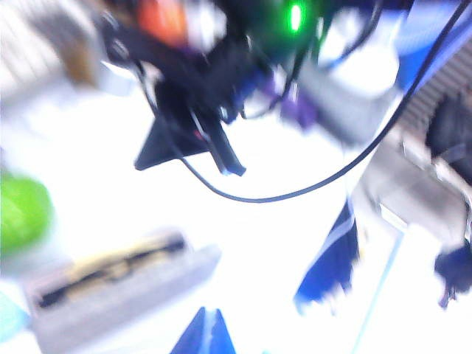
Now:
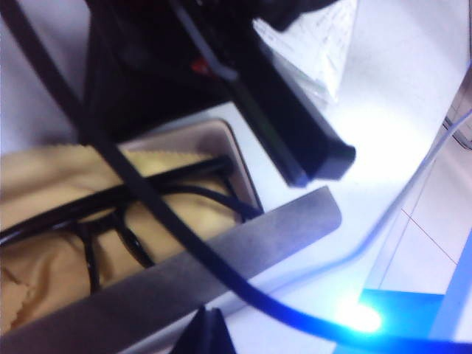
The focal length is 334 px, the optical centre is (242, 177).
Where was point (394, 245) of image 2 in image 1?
out of view
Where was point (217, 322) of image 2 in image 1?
on the gripper
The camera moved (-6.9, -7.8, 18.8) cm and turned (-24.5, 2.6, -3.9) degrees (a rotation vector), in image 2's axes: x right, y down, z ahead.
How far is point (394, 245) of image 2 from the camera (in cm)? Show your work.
Match in image 1: out of view, so can't triangulate
Depth by eye ≈ 128.4 cm
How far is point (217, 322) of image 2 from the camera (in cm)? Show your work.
Match in image 1: it moves with the camera, so can't triangulate
Depth by eye ≈ 8.6 cm
